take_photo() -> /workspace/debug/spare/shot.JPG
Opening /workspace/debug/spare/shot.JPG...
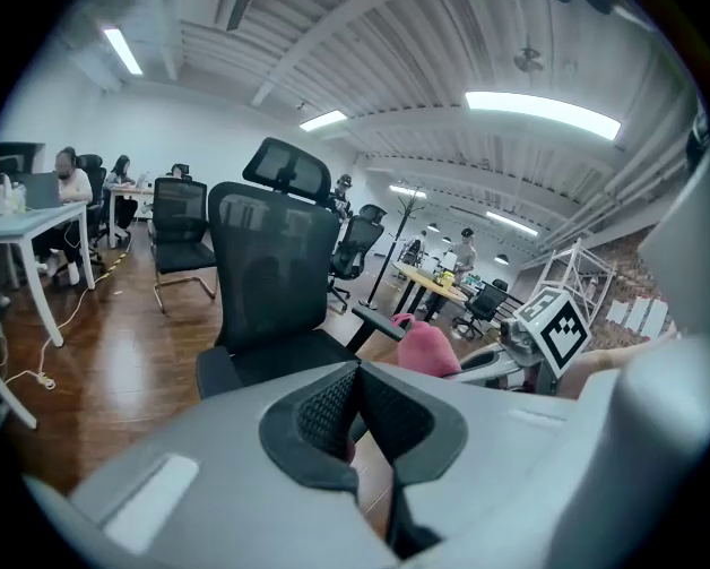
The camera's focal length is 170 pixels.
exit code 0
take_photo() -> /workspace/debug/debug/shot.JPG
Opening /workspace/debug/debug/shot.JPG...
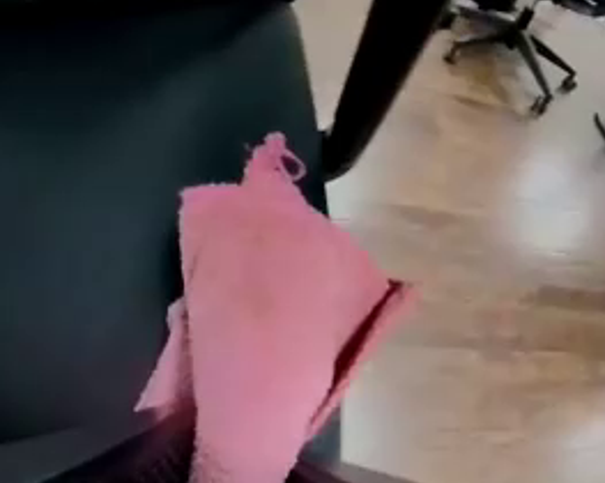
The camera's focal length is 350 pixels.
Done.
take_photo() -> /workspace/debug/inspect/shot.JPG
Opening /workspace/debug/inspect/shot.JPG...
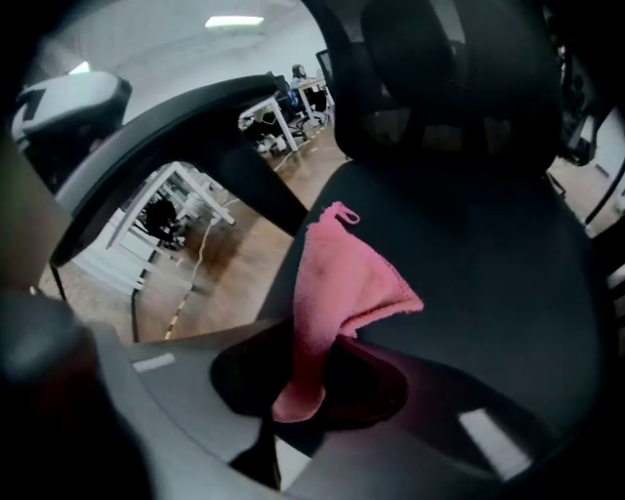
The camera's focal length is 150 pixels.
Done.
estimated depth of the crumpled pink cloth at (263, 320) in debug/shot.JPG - 8.4 centimeters
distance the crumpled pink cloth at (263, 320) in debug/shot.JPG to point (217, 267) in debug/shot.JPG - 2.0 centimeters
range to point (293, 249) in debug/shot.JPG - 9.3 centimeters
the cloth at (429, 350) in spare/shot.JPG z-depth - 19.3 centimeters
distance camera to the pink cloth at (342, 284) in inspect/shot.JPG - 8.4 centimeters
